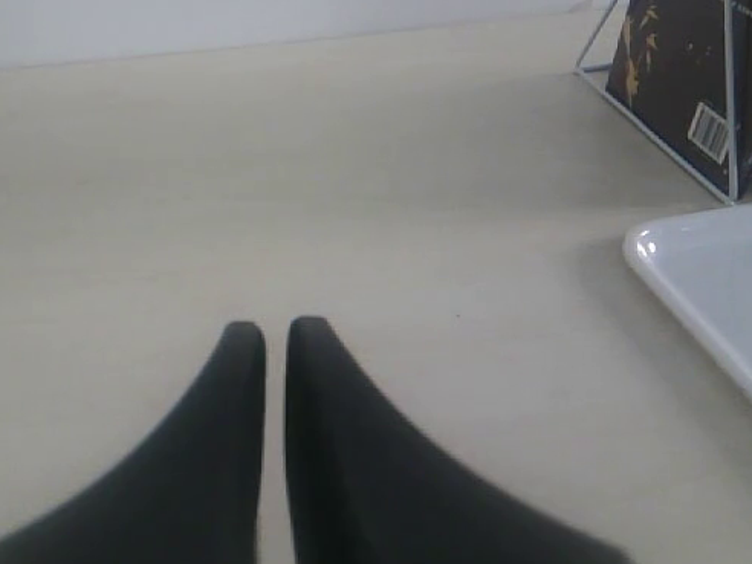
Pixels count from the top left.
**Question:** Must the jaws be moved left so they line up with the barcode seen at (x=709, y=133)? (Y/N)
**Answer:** N

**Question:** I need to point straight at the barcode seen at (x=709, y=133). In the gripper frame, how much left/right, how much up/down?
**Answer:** 265 millimeters right and 49 millimeters down

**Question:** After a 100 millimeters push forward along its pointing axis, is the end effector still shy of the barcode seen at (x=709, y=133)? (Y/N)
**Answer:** Y

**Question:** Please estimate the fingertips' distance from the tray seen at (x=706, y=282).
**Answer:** 346 millimeters

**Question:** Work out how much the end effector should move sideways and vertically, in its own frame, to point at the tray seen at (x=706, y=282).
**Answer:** 219 millimeters right and 100 millimeters down

